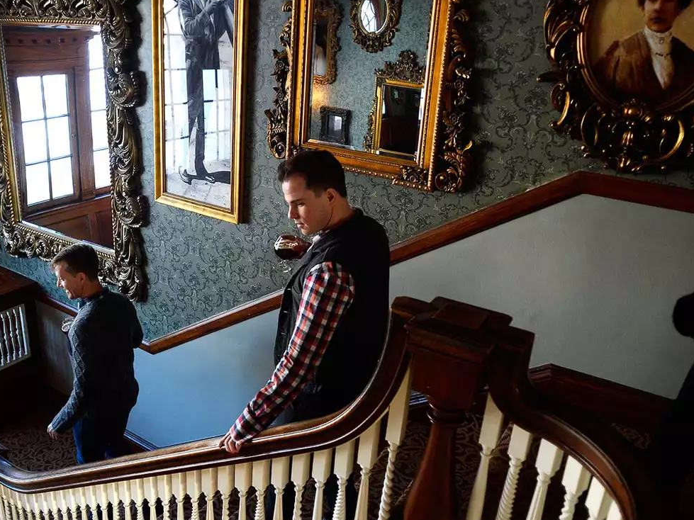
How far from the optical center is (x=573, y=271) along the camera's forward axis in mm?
2489

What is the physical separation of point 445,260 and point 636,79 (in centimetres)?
106

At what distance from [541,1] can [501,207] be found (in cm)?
83

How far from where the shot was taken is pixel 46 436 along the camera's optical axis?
4.70m

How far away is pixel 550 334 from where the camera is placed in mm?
2600

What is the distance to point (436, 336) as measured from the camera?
1104mm

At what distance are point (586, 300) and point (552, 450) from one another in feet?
5.10

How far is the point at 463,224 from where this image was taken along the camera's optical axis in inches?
106

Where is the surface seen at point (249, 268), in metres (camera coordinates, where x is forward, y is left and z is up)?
(3.51, 0.58, -0.05)

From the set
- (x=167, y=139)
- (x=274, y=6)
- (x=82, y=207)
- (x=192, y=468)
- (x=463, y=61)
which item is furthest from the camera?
(x=82, y=207)

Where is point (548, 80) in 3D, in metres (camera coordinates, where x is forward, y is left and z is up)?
(2.36, -0.79, 0.71)

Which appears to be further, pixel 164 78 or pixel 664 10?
pixel 164 78

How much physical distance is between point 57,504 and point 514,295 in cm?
203

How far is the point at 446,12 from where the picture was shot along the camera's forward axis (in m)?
2.51

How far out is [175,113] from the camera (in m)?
3.50

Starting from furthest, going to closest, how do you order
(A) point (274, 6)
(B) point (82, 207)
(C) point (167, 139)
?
(B) point (82, 207) → (C) point (167, 139) → (A) point (274, 6)

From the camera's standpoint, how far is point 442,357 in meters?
1.11

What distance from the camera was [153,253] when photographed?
3.94m

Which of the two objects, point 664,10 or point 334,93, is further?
point 334,93

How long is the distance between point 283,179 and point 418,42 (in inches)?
46.8

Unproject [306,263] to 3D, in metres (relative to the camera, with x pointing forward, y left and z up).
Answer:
(1.75, 0.12, -0.01)

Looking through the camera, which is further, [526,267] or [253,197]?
[253,197]

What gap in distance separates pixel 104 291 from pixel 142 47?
5.37 ft
